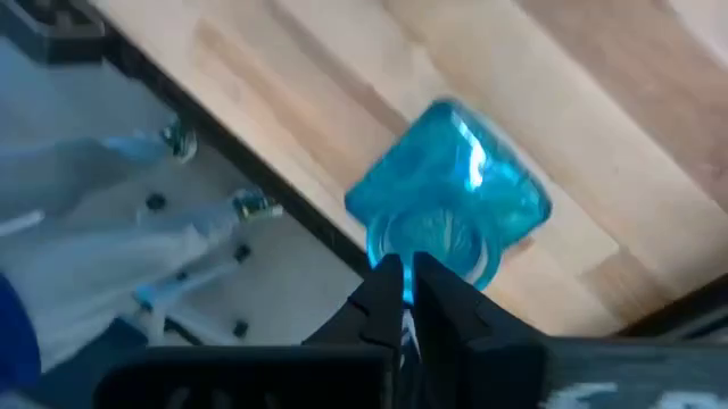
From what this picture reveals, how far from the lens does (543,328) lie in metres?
0.274

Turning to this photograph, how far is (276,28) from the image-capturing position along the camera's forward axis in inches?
9.37

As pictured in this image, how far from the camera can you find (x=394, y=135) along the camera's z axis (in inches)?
9.68

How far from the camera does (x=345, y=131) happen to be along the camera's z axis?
25.3 cm

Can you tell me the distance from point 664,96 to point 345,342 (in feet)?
0.756

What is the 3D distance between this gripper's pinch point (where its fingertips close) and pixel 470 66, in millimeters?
155

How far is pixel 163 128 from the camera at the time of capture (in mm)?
298

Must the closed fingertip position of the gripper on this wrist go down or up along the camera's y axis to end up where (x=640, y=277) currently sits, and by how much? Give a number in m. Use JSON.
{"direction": "down", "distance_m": 0.030}

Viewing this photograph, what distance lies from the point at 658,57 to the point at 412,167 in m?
0.156

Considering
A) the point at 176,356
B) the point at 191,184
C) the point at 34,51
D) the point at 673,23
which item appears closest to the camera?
the point at 176,356

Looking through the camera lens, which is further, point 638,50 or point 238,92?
point 238,92

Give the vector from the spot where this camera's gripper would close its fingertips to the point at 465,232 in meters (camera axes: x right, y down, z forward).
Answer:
(0.026, -0.008, 0.032)

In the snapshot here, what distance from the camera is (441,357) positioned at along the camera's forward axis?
72mm

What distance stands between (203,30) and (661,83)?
28.2 cm

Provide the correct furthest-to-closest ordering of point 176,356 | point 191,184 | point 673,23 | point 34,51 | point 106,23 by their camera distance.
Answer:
point 191,184 → point 106,23 → point 34,51 → point 673,23 → point 176,356

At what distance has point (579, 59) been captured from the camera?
0.664ft

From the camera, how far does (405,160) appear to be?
0.148 meters

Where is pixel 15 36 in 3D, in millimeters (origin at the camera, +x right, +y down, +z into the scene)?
(-221, -103, 227)

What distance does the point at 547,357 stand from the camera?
3.6 centimetres

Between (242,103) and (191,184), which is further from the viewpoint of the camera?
(191,184)

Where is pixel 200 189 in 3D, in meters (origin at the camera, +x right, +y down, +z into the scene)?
(-0.151, -0.013, 0.326)

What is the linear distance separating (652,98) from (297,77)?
21.1 cm

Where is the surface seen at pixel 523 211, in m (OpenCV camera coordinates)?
(0.060, 0.003, 0.146)

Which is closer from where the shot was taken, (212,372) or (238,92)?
(212,372)

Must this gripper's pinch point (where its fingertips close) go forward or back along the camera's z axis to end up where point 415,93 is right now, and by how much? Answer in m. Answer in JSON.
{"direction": "forward", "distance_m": 0.123}

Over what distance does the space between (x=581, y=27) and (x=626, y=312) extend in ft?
0.626

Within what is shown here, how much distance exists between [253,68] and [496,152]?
0.186 m
